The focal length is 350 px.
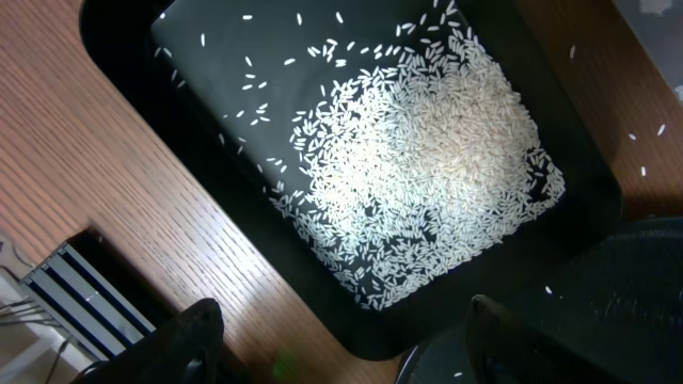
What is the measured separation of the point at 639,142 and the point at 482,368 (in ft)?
0.710

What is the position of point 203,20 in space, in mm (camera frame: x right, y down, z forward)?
(-86, -106, 211)

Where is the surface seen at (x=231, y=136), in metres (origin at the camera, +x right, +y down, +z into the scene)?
(-0.074, -0.038, 0.230)

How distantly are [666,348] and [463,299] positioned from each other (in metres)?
0.167

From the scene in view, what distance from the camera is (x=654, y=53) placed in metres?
0.203

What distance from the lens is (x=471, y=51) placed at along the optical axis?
206 millimetres

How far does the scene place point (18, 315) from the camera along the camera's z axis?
0.860 ft

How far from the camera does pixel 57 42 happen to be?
0.218 m

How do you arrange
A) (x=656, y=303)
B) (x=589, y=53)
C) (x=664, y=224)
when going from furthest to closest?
(x=656, y=303), (x=664, y=224), (x=589, y=53)

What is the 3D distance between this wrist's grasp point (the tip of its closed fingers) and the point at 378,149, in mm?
147

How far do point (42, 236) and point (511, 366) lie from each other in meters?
0.321

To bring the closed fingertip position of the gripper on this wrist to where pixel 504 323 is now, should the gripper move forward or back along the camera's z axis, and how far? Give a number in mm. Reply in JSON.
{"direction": "back", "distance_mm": 19}

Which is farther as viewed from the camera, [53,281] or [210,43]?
[53,281]

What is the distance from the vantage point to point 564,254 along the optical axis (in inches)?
8.45

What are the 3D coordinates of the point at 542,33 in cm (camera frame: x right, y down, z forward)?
(11.8, -9.5, 20.3)

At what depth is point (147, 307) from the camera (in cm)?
25.9

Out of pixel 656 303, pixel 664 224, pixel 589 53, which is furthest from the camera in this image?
pixel 656 303

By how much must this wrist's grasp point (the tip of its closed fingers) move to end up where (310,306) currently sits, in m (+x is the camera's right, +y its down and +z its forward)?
(-0.020, 0.039, 0.128)

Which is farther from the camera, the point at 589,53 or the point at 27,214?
the point at 27,214

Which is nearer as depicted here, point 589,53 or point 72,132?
point 589,53

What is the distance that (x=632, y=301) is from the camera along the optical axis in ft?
0.809

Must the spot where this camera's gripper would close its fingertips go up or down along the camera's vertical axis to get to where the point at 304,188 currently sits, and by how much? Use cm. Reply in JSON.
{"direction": "up", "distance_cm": 3.7}

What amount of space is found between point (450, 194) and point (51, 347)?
326 mm

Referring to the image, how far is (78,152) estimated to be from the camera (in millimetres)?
238

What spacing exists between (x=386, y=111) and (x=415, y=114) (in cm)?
1.8

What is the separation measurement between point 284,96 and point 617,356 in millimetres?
311

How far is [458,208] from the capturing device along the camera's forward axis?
0.769ft
